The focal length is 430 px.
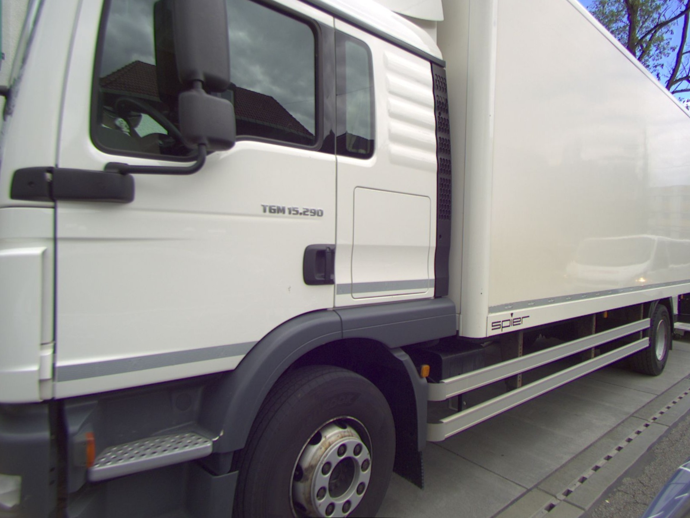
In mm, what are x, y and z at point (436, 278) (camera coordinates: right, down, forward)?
(537, 107, 2493)

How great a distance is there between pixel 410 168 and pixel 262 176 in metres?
1.05

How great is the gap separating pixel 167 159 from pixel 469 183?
188 cm

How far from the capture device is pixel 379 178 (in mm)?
2103

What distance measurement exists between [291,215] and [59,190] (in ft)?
2.75

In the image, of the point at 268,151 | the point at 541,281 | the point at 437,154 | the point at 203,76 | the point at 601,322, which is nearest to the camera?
the point at 203,76

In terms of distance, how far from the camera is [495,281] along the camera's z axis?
2.71 metres

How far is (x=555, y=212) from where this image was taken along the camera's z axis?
3.25m

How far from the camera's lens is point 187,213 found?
1571mm

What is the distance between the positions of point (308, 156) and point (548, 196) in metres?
2.14

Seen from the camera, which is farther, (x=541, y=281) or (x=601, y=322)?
(x=601, y=322)

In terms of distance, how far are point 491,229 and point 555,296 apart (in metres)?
0.89

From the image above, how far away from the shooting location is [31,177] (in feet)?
4.33

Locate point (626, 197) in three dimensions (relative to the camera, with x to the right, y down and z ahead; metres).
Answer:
(2.82, -0.59, 4.25)

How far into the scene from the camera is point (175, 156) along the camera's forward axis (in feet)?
4.88

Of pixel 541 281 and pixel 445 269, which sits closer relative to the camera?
pixel 445 269

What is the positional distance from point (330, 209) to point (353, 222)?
16cm

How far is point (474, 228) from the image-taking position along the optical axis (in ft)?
8.81

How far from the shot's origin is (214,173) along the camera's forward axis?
1.57 metres

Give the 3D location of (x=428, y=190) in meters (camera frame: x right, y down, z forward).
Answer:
(0.50, -0.39, 2.54)

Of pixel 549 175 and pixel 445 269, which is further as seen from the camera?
pixel 549 175

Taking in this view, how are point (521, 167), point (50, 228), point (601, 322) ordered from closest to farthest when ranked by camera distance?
point (50, 228) → point (521, 167) → point (601, 322)

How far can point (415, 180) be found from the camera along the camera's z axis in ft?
7.96
